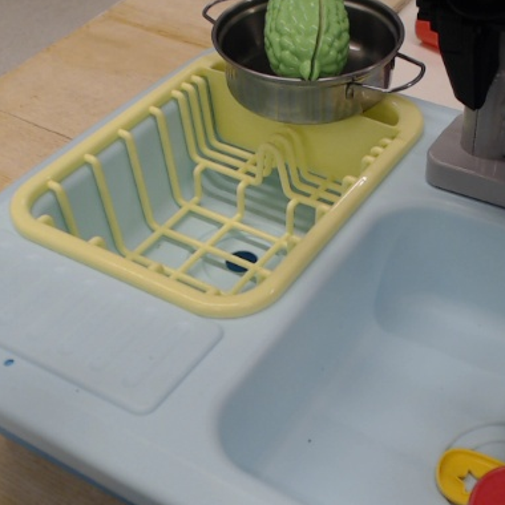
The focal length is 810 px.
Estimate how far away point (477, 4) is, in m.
0.301
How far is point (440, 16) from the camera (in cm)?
29.9
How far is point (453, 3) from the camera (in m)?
0.299
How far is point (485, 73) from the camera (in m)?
0.341
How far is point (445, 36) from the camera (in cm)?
30.5
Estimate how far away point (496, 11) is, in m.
0.298
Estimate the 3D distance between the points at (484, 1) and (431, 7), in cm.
2.0
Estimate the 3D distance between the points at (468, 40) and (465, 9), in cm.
1.1
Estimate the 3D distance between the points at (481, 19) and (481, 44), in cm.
1.7
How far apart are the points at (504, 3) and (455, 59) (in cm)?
2.7
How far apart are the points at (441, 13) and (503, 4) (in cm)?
2.3
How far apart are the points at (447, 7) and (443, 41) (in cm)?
1.4
